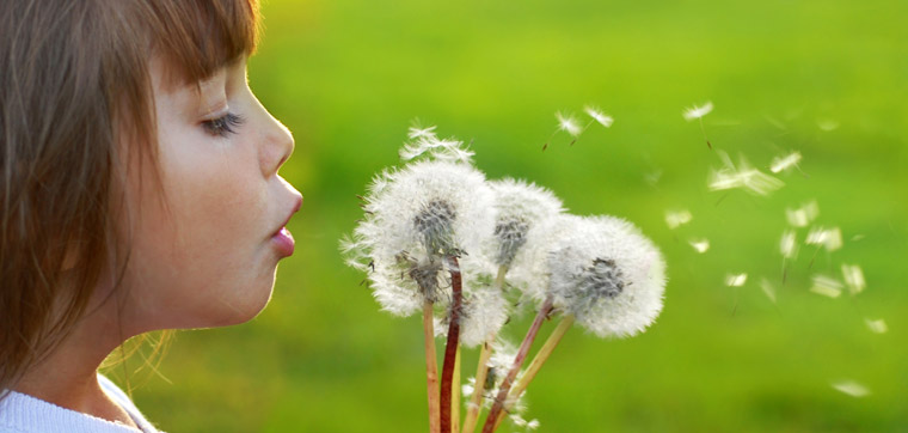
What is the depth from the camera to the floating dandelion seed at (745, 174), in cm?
127.3
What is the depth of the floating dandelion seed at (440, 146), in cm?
126.2
